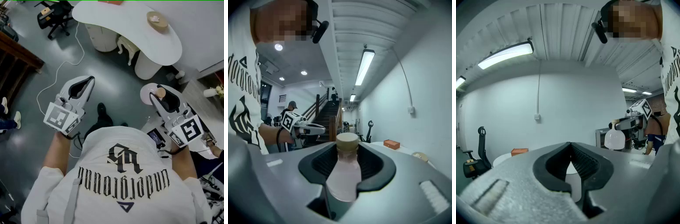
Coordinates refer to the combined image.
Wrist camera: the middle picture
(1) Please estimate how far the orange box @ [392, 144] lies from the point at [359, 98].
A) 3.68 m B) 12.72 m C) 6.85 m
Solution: A) 3.68 m
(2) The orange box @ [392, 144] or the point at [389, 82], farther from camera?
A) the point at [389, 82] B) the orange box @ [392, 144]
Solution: A) the point at [389, 82]
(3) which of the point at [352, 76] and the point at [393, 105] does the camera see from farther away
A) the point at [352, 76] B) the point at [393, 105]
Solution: A) the point at [352, 76]
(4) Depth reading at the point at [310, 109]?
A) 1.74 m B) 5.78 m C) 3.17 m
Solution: C) 3.17 m
